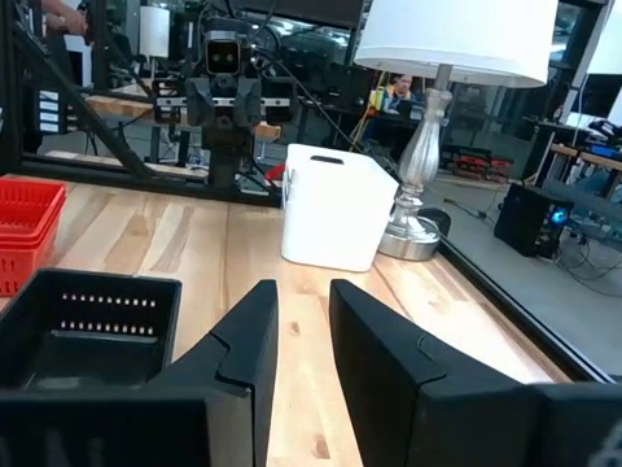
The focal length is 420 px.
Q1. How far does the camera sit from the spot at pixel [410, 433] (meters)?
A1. about 0.063m

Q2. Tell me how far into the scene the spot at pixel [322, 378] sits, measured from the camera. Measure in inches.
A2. about 14.1in

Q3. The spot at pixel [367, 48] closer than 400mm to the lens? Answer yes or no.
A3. no

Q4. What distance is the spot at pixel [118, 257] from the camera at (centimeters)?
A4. about 47.4cm

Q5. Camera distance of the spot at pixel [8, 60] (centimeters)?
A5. about 59.4cm

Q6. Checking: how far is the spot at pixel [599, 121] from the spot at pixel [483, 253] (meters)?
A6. about 1.417m

